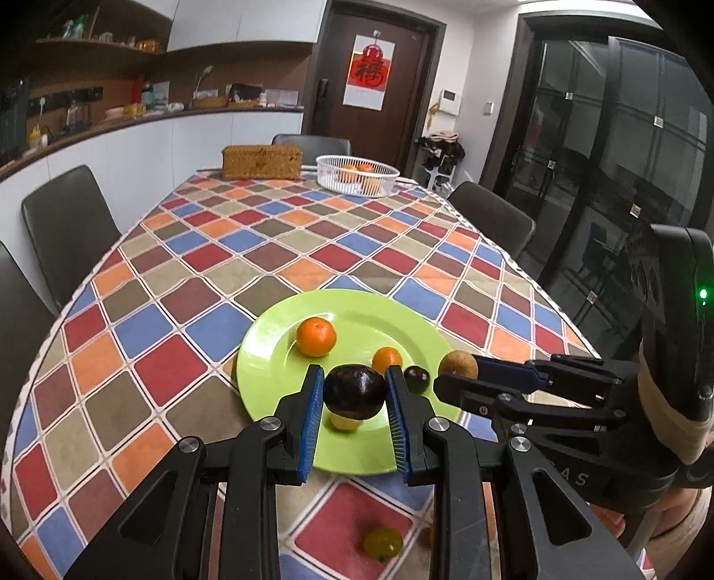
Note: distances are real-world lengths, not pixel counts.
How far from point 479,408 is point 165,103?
235.0 centimetres

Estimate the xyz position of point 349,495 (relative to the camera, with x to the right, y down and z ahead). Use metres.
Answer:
(-0.003, 0.146, 0.172)

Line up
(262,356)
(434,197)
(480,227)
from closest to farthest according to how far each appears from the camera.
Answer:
(262,356)
(480,227)
(434,197)

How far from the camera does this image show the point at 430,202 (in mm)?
835

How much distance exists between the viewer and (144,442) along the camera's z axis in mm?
160

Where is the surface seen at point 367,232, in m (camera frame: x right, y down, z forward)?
(0.026, -0.143, 0.541)

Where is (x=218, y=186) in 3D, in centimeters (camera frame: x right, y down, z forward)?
(-39.1, -33.8, 67.0)

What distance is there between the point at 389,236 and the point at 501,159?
5.184 ft

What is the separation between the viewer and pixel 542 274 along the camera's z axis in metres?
1.291

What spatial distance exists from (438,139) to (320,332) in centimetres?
208.6

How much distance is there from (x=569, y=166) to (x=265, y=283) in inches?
65.14

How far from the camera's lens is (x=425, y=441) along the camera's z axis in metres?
0.072

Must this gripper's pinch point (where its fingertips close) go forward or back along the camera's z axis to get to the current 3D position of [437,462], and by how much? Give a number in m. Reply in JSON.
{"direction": "back", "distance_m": 0.067}

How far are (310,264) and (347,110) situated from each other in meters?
2.071

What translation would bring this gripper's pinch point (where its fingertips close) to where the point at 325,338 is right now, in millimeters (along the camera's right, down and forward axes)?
(-27, -2, 125)

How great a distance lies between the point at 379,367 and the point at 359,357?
0.117 feet

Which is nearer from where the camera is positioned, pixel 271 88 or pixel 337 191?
pixel 337 191

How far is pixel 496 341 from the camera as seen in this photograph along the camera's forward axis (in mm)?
344

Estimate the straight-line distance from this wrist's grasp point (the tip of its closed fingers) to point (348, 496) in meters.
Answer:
0.119

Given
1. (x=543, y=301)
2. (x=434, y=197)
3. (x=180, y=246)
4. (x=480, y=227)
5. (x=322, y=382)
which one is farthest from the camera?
(x=434, y=197)

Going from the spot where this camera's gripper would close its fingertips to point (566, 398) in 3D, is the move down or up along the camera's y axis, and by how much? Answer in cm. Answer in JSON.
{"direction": "down", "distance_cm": 2.3}

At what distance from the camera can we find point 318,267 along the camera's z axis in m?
0.406

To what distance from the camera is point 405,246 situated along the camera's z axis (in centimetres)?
51.7

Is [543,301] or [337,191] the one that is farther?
[337,191]

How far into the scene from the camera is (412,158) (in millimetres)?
2040

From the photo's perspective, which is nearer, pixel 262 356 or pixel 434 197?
pixel 262 356

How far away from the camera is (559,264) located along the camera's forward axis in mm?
1179
